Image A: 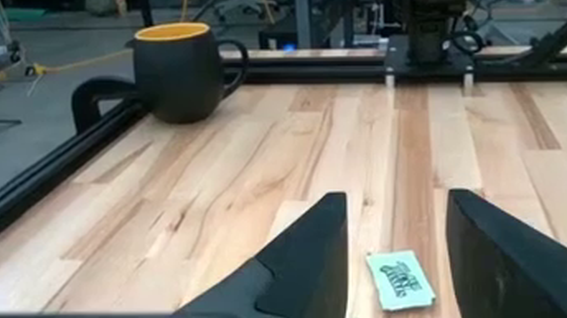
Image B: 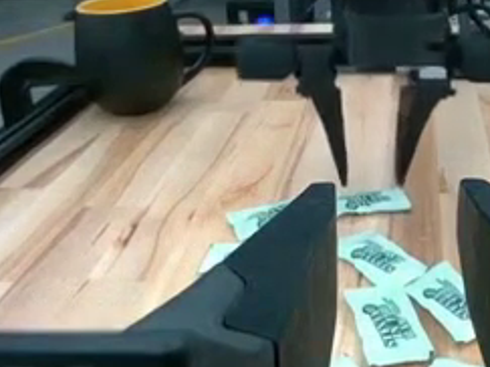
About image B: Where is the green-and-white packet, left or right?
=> Right.
